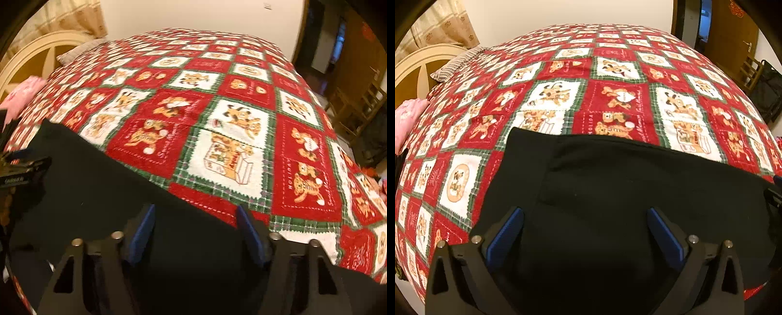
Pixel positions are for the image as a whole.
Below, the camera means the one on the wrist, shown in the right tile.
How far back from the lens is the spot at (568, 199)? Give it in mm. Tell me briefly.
Somewhere near 112 mm.
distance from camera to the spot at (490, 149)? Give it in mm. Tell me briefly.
Roughly 156 mm.
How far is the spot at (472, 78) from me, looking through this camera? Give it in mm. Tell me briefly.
Close to 365 mm.
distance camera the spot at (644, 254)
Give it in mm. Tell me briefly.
Somewhere near 86 mm.
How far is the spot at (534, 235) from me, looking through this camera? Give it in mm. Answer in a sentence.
Its depth is about 99 mm.
